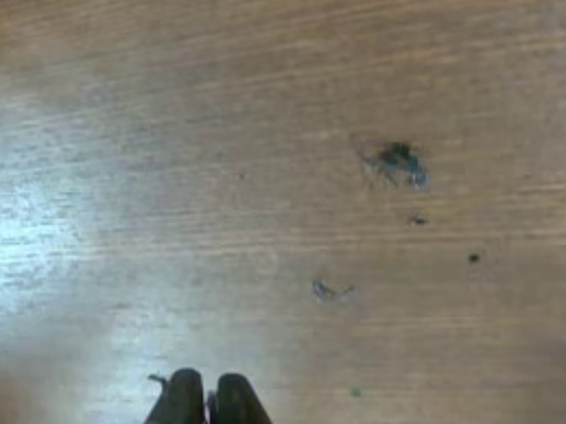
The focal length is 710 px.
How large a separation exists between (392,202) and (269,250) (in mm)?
47

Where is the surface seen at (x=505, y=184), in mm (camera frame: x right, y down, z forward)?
(63, -8, 210)

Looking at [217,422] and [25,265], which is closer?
[217,422]

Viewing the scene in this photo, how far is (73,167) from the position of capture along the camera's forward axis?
25.5cm

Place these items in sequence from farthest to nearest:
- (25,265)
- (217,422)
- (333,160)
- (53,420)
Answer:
(53,420)
(25,265)
(333,160)
(217,422)

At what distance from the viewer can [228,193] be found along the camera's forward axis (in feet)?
0.786

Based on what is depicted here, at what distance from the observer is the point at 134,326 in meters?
0.283

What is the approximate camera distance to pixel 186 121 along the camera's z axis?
0.759 feet

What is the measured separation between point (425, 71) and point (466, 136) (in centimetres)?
2.2

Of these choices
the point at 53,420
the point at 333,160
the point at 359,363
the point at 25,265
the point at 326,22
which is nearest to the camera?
the point at 326,22

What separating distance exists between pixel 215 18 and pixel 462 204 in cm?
9.2

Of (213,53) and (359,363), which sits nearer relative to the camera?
(213,53)

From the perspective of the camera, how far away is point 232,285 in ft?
0.845

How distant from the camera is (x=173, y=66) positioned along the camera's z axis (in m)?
0.223

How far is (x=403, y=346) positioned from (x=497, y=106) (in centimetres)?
9.0

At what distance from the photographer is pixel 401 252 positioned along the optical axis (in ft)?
0.756

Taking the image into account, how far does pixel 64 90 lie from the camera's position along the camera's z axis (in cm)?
24.0

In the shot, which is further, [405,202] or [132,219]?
[132,219]

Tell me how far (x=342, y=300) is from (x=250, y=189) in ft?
0.161

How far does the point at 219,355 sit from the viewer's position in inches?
10.85

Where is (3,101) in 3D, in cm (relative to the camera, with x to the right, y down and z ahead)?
(-10.3, -4.0, 25.1)

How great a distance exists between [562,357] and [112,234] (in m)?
0.157

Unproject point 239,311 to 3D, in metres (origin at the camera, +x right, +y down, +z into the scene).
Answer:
(-0.017, 0.036, 0.263)
